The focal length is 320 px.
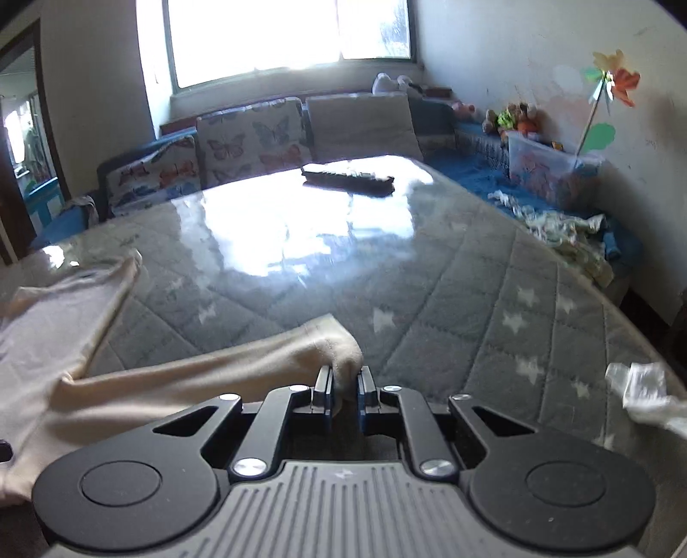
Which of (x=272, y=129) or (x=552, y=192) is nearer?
(x=552, y=192)

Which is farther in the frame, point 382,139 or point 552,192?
point 382,139

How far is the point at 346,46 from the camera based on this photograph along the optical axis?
6.793 ft

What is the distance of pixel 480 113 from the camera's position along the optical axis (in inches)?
67.08

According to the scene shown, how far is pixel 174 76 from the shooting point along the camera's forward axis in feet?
6.121

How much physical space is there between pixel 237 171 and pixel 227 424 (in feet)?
5.737

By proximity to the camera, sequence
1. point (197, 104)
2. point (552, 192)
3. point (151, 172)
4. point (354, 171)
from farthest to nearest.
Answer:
point (197, 104) → point (151, 172) → point (552, 192) → point (354, 171)

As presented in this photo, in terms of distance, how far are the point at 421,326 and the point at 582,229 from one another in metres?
1.017

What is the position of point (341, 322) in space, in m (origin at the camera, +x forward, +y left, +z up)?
(0.233, 0.001, -0.018)

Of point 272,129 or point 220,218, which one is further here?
point 272,129

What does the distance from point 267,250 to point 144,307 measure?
14.2 centimetres

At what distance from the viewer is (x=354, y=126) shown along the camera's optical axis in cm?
161.0

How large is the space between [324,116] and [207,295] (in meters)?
1.653

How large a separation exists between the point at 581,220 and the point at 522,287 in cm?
97.0

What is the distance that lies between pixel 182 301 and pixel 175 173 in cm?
161.3

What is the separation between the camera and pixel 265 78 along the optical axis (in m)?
2.008

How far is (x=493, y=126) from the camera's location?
4.739ft

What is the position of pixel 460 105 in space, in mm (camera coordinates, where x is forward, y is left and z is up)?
(1720, -772, 1261)

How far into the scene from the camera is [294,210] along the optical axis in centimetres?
41.1

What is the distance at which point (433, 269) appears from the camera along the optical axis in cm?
27.8

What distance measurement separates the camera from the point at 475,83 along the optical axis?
5.363 feet

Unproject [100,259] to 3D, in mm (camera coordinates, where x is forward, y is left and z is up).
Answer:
(377, 365, 59)

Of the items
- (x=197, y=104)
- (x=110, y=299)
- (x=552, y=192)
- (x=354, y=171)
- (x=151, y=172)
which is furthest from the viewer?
(x=197, y=104)
